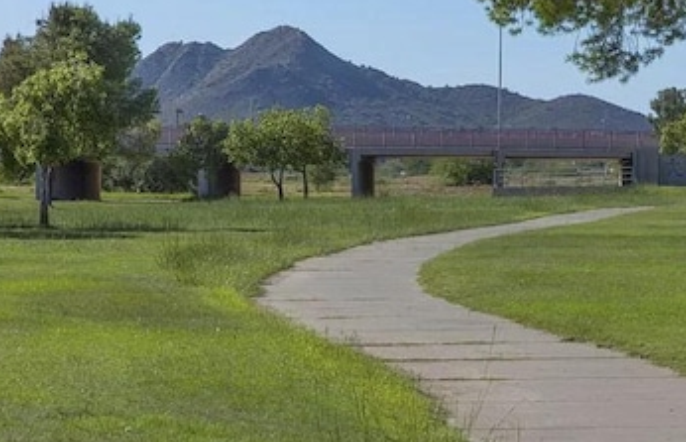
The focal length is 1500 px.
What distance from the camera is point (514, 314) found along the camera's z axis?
19.5m

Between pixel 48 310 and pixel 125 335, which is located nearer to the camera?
pixel 125 335

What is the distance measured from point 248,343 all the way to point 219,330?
1.54m

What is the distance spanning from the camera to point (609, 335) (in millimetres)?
16598

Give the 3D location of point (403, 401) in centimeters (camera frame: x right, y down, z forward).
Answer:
(46, 138, 1146)

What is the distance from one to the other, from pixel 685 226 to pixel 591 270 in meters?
22.6

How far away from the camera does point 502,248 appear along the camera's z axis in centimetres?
3579

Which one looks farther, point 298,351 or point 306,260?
point 306,260

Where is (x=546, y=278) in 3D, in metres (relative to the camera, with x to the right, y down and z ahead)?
(3.51, 1.00, 25.77)

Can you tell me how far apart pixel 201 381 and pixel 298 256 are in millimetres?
19984

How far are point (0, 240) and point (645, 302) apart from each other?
71.8 feet

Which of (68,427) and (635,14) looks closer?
(68,427)

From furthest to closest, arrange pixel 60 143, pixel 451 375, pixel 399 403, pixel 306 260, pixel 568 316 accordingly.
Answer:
1. pixel 60 143
2. pixel 306 260
3. pixel 568 316
4. pixel 451 375
5. pixel 399 403

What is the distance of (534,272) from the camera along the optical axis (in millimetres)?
27238

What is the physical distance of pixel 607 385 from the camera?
12.8m

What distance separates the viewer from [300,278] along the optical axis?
1028 inches

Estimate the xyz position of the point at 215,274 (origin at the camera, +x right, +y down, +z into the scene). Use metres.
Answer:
(-2.17, 0.91, 25.72)

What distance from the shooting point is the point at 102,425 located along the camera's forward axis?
30.8 ft

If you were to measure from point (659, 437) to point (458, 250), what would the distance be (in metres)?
24.9

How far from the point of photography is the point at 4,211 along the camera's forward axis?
60254 millimetres

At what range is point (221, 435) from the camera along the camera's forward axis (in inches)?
365

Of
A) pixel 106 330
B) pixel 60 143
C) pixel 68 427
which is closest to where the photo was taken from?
pixel 68 427

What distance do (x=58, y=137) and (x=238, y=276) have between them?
2407 centimetres
